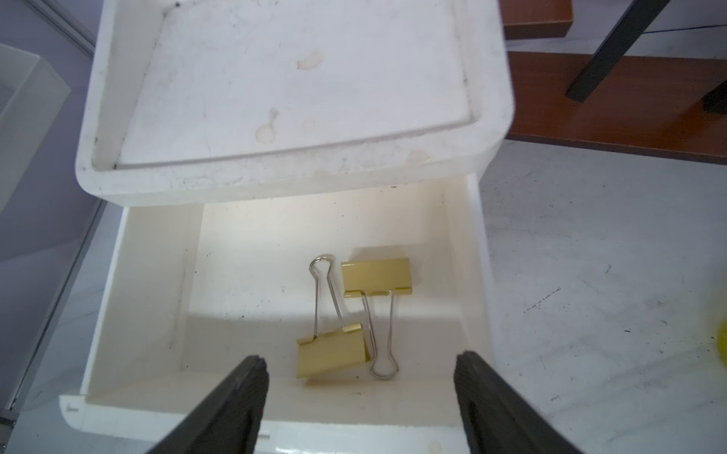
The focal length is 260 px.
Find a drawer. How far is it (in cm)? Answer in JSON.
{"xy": [208, 295], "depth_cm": 22.5}
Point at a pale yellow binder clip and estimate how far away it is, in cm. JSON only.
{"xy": [331, 350], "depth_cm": 18.5}
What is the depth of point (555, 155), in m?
0.373
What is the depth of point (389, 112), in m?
0.153
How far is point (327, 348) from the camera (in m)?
0.187
